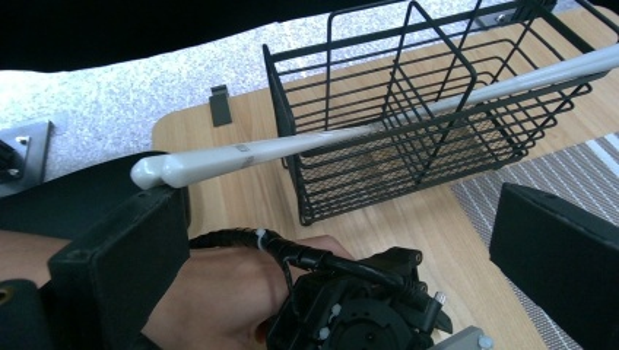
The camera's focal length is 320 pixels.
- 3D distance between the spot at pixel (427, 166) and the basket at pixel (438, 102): 0.057 metres
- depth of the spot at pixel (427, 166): 0.235 metres
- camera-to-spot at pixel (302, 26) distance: 1.427 metres
